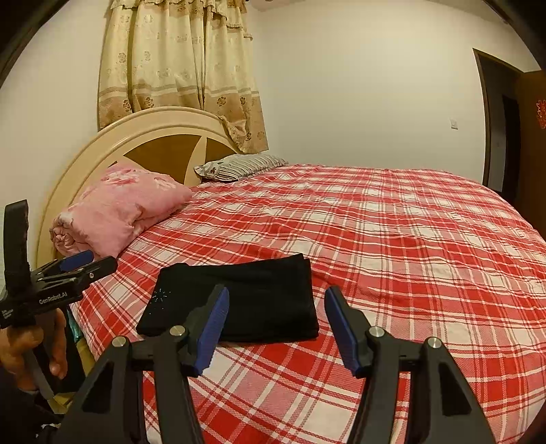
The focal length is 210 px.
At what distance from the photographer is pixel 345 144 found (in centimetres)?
201.3

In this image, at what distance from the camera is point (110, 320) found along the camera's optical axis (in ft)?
1.049

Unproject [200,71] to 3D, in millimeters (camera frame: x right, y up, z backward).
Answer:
(-548, 1201, -1126)

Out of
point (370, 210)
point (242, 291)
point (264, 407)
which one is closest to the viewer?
point (264, 407)

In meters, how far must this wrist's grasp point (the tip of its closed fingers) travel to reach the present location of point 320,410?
0.176

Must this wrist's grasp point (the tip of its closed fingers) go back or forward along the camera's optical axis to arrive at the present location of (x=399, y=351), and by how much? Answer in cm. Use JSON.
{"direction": "back", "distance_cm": 6.7}

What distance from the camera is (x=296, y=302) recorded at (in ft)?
0.961

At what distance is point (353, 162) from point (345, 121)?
458 millimetres

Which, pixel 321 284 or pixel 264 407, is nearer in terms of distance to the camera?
pixel 264 407

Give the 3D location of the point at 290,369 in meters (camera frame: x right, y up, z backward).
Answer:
(0.021, -0.173, -0.230)

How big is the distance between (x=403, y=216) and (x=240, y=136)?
1.398m

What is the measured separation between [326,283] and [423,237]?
313mm

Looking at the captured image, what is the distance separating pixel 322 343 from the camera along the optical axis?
0.858ft

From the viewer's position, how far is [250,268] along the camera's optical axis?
0.368m

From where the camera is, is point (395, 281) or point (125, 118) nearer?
point (395, 281)

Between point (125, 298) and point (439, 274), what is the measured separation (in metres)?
0.683

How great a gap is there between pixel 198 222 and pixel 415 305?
0.676m

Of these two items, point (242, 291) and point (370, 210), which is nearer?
point (242, 291)

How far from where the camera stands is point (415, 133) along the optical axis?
1.617m

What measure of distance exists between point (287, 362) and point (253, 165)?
1278 millimetres

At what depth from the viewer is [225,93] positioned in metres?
1.388

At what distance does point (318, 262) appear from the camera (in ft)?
1.427

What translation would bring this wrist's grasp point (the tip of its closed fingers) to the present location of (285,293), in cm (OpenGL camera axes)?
(1.5, -5.2, -18.2)

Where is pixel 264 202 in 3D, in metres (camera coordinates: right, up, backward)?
(-0.037, 0.122, -0.787)

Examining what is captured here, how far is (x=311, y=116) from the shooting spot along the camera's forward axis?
201.4cm

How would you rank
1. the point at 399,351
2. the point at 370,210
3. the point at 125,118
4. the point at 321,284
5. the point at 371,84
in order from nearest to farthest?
the point at 399,351 → the point at 321,284 → the point at 370,210 → the point at 125,118 → the point at 371,84

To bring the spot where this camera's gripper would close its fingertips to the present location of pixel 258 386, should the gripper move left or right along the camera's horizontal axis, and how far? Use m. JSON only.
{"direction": "left", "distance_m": 0.021}
